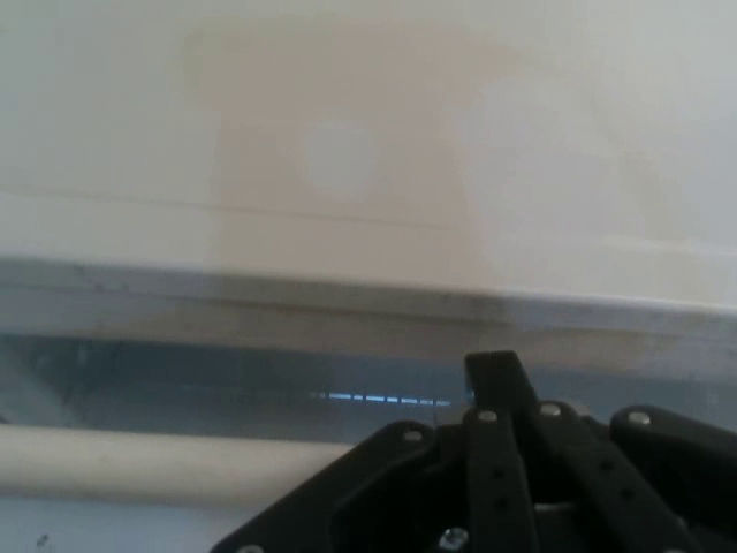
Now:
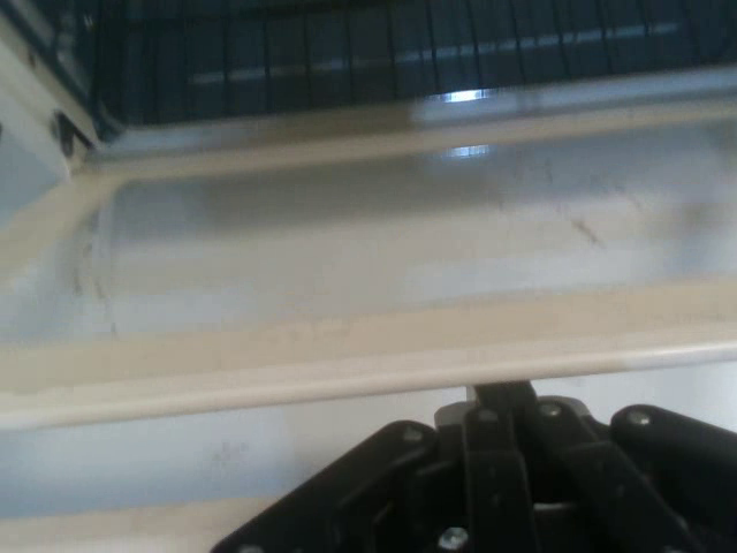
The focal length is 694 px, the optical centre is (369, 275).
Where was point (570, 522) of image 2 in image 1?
on the gripper
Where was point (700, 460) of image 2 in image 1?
on the gripper
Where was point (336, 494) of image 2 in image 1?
on the gripper
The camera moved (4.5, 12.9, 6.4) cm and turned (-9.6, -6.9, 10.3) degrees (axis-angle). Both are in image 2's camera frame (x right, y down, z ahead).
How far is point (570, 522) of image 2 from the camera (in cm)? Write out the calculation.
Same point in image 1: it moves with the camera, so can't triangulate
Depth ≈ 11.0 cm
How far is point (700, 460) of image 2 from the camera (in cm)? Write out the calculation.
Same point in image 1: it moves with the camera, so can't triangulate
Depth ≈ 12.4 cm
